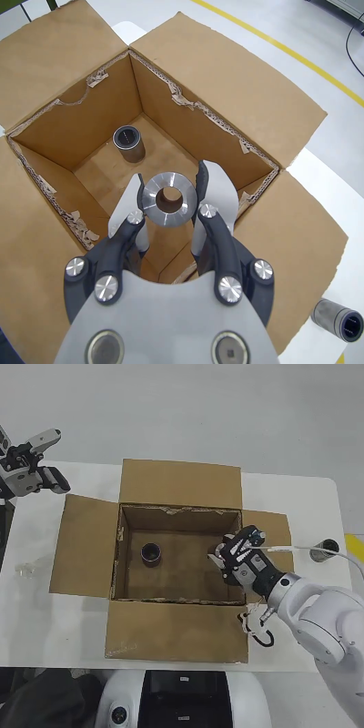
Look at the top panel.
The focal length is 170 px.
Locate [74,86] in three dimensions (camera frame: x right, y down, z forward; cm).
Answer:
(-16.1, -14.3, 22.5)

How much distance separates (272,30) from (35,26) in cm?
218.6

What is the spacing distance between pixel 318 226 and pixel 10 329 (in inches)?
13.90

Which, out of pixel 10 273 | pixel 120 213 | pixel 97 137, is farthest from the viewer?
pixel 97 137

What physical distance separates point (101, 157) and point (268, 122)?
13.03 inches

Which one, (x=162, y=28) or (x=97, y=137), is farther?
(x=97, y=137)

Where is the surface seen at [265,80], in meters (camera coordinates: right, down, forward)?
(0.123, -0.150, 0.232)

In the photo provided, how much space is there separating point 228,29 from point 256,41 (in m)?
0.308

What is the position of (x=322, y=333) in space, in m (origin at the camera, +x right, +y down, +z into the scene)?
(0.273, 0.295, 0.295)

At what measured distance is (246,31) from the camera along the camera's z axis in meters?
1.500

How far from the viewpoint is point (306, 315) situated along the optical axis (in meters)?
0.170

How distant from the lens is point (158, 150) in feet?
1.207

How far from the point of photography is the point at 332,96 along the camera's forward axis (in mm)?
1297

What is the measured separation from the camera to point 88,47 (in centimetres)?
22.7

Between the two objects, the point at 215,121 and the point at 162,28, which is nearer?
the point at 215,121

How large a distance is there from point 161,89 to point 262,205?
0.759 feet

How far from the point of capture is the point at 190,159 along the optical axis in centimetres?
36.5

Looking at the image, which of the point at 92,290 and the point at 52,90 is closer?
the point at 92,290

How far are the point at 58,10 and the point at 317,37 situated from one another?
246.4 cm

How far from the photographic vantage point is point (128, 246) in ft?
0.262

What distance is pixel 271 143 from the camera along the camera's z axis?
21.1 cm

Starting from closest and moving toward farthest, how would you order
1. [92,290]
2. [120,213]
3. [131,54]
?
[92,290]
[120,213]
[131,54]

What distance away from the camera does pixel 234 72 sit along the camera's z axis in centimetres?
23.4
